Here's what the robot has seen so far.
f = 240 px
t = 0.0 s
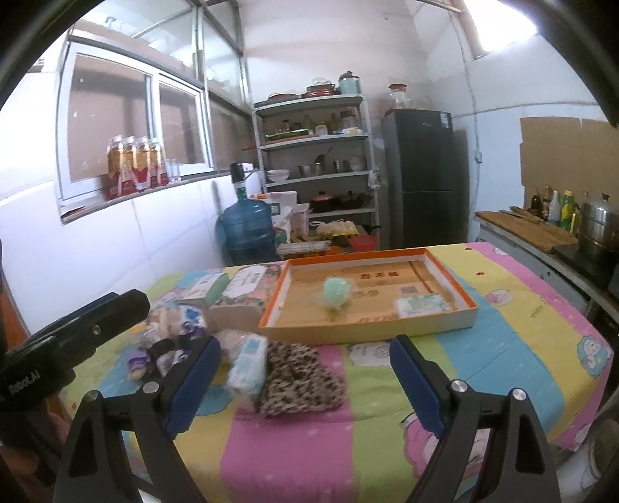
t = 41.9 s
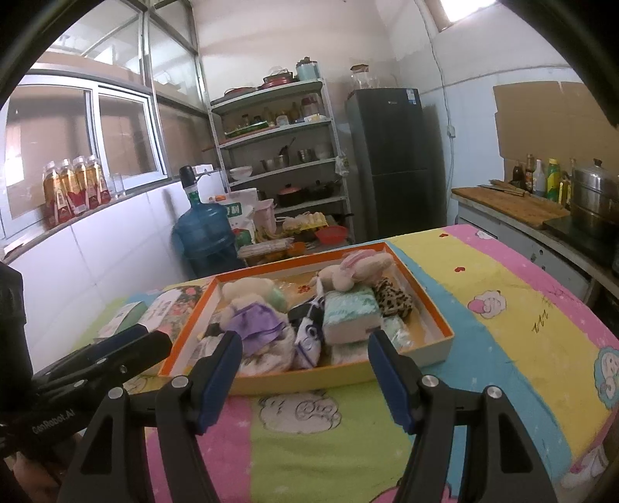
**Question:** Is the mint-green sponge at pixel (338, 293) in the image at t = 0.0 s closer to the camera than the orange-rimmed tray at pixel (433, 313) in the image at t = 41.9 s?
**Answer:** No.

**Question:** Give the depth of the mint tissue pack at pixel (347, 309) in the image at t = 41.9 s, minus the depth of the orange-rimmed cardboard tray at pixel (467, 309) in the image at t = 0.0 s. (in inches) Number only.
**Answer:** -2

